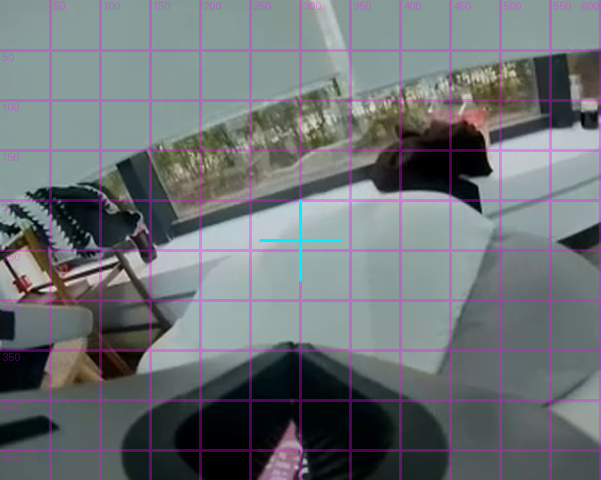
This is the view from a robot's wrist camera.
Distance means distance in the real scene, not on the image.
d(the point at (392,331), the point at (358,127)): 727 mm
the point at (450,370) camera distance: 390 mm
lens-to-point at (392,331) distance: 479 mm
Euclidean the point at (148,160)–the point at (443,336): 1114 mm
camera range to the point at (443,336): 420 mm
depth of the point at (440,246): 440 mm
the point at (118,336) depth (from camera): 976 mm
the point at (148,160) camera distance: 952 mm
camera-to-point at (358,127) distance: 911 mm
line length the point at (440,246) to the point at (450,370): 210 mm
